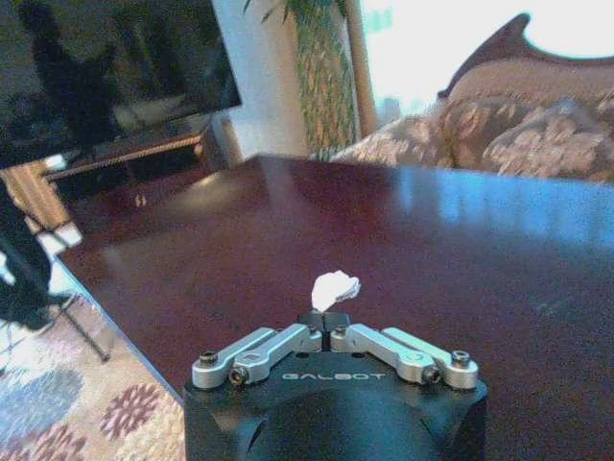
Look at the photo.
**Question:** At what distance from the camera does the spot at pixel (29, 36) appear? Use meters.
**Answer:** 2.040 meters

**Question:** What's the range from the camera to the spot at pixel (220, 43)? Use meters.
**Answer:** 2.156 meters

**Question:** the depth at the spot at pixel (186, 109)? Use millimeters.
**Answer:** 2271 millimeters

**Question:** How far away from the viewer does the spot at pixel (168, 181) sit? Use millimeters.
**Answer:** 2388 millimeters

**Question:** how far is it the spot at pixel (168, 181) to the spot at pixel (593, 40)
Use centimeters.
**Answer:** 219.2 centimeters

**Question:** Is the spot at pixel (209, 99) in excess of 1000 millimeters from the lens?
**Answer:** yes

